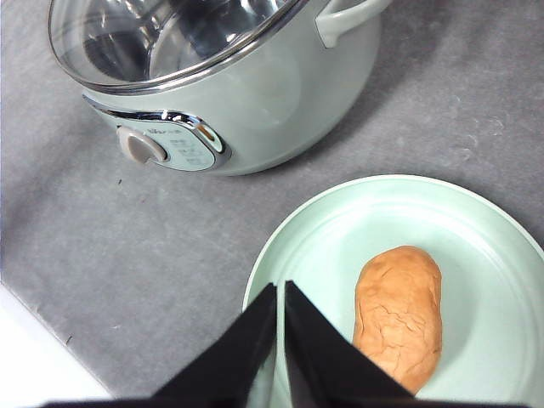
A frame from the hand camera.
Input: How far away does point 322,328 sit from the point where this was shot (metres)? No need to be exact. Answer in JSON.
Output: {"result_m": 0.09}
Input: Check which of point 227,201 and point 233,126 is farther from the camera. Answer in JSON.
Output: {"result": "point 227,201"}
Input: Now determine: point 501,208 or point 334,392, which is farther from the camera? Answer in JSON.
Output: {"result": "point 501,208"}
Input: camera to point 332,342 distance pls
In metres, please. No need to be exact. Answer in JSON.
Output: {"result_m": 0.09}
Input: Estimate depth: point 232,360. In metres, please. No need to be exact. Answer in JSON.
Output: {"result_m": 0.08}
